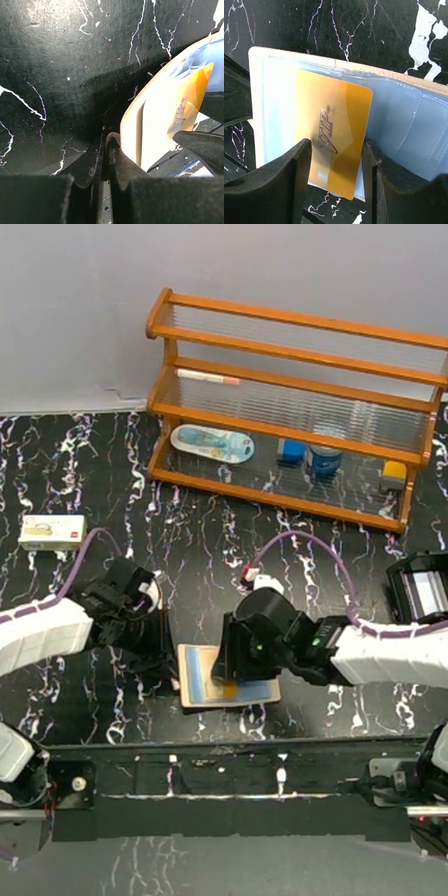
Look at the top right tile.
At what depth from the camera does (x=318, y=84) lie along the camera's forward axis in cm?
14.0

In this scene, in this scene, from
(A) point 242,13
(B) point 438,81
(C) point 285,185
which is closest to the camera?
(C) point 285,185

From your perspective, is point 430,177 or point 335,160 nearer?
point 430,177

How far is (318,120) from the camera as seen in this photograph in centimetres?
14.7

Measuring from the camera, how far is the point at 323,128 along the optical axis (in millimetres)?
147

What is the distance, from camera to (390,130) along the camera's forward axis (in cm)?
13.2

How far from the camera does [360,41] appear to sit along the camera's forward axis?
0.135 m

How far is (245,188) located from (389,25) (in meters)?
0.107

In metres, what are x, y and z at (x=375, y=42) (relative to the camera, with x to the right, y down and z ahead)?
(0.023, -0.041, 0.130)

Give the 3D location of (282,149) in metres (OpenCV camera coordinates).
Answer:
(-0.040, 0.029, 0.171)

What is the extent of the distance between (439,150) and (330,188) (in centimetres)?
8.2

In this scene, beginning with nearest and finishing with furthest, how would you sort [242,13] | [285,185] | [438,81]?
[285,185], [438,81], [242,13]

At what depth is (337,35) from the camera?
0.466 feet

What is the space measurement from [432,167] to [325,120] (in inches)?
2.82

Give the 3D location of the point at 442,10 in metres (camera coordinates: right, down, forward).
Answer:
(0.052, -0.050, 0.107)

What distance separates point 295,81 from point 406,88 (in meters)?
0.071

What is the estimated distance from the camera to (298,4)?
15.1cm

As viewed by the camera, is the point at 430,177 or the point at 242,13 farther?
the point at 242,13

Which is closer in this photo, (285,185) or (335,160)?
(285,185)

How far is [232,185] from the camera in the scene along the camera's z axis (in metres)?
0.069

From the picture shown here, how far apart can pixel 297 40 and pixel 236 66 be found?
0.153ft

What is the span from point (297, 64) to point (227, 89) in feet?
0.162

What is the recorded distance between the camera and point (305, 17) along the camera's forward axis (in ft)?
0.494
